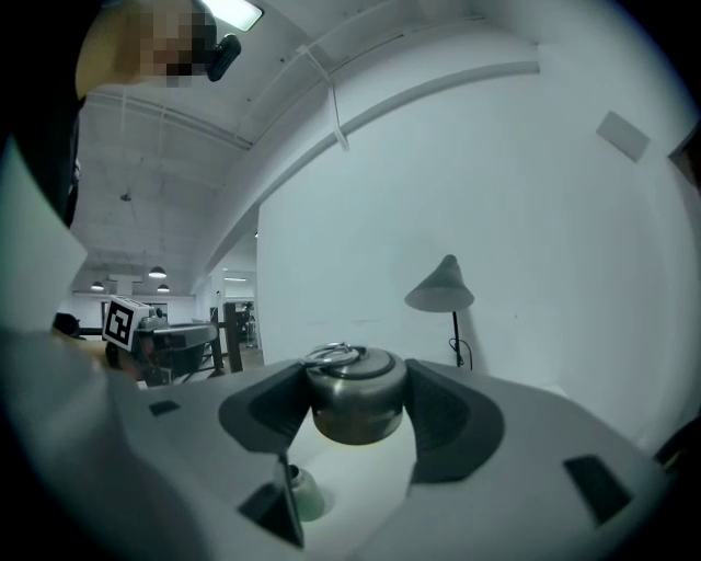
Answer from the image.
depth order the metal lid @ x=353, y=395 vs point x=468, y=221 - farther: point x=468, y=221
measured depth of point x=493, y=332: 17 inches
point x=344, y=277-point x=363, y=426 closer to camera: point x=363, y=426
